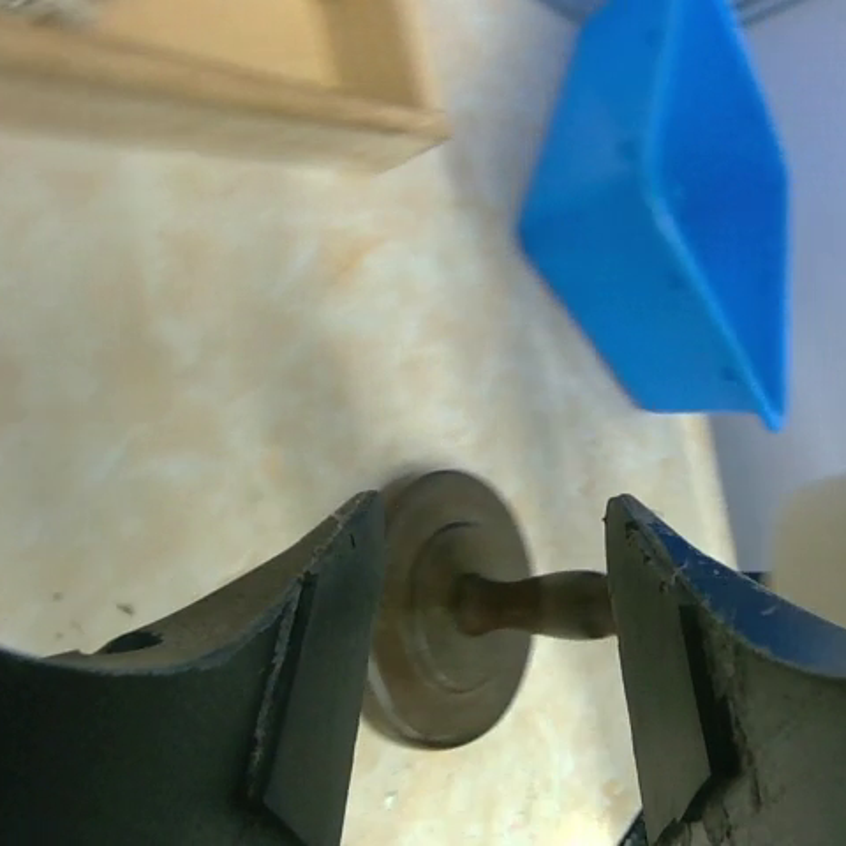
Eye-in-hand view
The axial distance from the jaws to the wooden tray seen at (184, 89) is 180 millimetres.
To line up with the wooden tray seen at (184, 89), the gripper must shift left.
